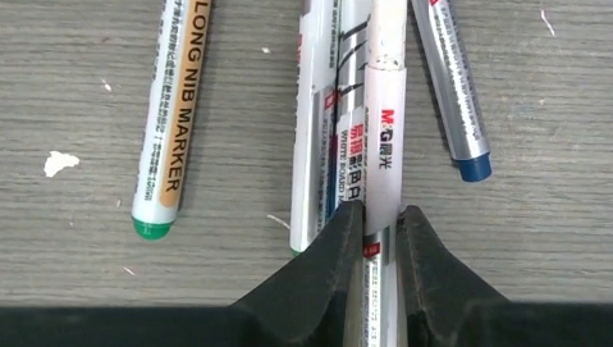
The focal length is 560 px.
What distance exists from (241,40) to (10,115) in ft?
0.222

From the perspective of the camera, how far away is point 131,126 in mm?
162

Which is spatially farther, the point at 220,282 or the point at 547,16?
the point at 220,282

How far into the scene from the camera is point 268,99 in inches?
6.14

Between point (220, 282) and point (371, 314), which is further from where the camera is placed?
point (220, 282)

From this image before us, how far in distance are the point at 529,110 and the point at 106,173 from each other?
0.399ft

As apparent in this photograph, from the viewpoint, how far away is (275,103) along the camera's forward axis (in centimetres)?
15.6

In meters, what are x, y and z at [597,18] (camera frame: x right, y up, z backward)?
(0.079, 0.042, -0.140)

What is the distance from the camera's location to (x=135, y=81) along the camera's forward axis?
15.8 centimetres

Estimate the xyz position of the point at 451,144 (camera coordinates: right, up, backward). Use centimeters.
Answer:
(4.0, 0.8, -14.8)

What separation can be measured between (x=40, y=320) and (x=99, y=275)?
0.149 m

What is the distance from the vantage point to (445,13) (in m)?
0.135

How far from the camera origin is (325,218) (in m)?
0.154

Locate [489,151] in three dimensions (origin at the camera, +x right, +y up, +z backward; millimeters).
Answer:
(50, 6, -146)

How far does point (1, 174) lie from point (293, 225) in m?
0.085

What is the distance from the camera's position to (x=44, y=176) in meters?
0.169

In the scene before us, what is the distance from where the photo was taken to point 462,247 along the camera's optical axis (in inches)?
6.48

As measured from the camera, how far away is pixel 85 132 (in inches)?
6.46

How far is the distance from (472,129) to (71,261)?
0.408 feet

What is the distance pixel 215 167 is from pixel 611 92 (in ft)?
0.377
